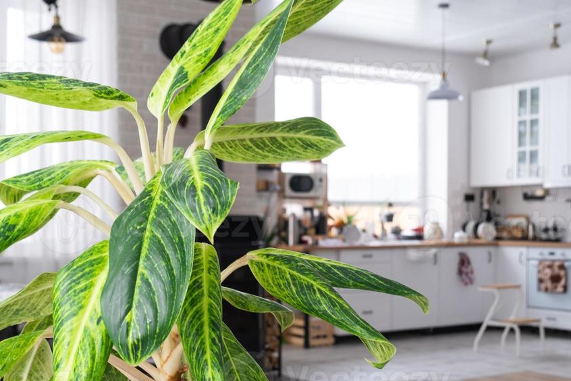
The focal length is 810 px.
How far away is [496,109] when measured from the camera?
26.8ft

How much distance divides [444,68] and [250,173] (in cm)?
328

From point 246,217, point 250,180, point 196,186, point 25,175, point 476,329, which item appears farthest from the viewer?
point 476,329

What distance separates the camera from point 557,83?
24.7 feet

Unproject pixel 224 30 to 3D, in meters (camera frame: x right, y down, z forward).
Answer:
(-0.06, -0.15, 0.78)

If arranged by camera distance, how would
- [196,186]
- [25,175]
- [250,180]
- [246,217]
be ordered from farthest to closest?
1. [250,180]
2. [246,217]
3. [25,175]
4. [196,186]

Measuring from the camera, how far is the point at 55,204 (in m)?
0.76

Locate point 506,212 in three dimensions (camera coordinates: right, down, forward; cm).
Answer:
(230, 23, 842)

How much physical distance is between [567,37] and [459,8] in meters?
1.54

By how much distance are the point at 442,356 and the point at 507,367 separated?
61cm

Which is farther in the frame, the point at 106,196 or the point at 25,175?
the point at 106,196

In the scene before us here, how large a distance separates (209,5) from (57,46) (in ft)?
5.21

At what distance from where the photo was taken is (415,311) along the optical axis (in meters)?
7.19

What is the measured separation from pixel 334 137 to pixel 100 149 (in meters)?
4.68

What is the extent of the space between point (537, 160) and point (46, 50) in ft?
15.4

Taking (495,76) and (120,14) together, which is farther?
(495,76)

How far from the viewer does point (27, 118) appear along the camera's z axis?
16.4 feet

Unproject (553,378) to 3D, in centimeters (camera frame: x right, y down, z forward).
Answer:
(174, 122, 515)

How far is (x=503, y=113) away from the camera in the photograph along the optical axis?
26.6 ft

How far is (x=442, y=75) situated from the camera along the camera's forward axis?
689 cm

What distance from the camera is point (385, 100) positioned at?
27.2 ft

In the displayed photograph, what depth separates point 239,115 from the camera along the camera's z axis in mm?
5563

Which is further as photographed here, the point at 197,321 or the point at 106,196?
the point at 106,196
